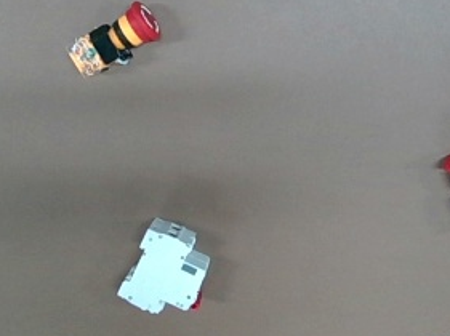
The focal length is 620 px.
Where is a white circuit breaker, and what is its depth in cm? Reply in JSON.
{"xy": [162, 269], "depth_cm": 56.6}
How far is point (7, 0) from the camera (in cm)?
56.2
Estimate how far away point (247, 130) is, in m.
0.578
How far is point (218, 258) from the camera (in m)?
0.600
